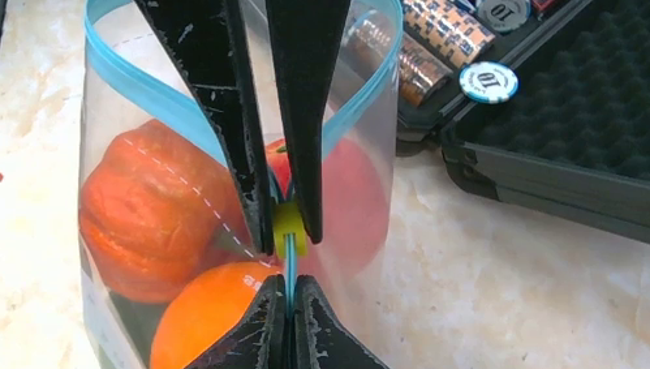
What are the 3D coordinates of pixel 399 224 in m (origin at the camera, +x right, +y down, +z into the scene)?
(0.053, 0.029, 0.408)

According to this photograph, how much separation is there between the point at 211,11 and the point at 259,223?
0.06 m

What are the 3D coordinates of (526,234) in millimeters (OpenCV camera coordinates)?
(150, 37, 421)

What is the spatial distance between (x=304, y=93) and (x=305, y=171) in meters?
0.02

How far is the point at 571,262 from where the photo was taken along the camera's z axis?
41.5 centimetres

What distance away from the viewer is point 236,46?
102 mm

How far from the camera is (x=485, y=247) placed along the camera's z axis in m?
0.41

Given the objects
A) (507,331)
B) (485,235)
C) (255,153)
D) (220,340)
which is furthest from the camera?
(485,235)

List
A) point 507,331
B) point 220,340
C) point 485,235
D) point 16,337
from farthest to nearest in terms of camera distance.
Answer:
1. point 485,235
2. point 507,331
3. point 16,337
4. point 220,340

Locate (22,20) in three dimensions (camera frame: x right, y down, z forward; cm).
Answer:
(-23.9, -13.0, 44.1)

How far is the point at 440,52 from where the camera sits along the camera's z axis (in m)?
0.42

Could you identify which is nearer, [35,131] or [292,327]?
[292,327]

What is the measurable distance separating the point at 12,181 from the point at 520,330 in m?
0.36

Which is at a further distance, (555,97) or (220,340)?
(555,97)

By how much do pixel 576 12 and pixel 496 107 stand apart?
120 mm

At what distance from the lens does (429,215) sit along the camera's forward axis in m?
0.41

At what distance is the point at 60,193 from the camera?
379mm

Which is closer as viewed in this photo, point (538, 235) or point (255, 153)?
point (255, 153)

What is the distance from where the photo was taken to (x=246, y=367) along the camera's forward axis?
0.09 metres

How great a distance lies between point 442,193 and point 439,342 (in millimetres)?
112

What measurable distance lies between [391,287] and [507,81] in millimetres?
165

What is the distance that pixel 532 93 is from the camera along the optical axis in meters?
0.41

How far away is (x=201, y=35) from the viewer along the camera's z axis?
3.89 inches
